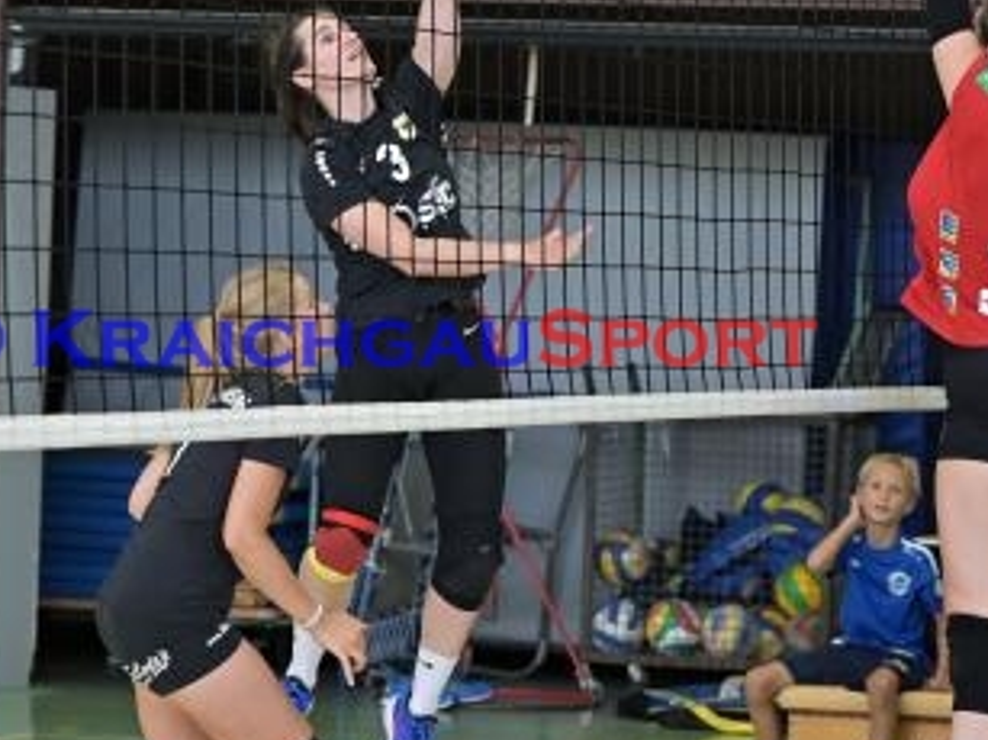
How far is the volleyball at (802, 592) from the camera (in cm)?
1367.2
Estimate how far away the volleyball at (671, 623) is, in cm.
1438.3
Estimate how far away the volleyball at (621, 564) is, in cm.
1453.9
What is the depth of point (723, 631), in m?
14.250
